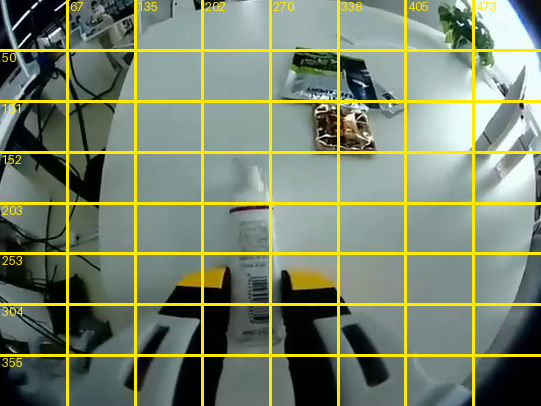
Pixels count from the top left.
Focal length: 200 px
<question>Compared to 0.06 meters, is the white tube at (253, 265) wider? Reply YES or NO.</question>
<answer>NO</answer>
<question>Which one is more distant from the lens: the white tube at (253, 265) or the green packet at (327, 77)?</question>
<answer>green packet</answer>
